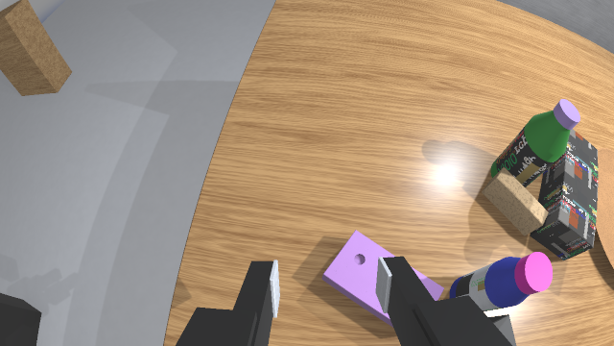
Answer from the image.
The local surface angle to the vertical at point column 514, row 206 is 0 degrees.
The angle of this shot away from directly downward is 29 degrees.
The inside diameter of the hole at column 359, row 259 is 10 millimetres.
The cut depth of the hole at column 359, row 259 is 5 millimetres.
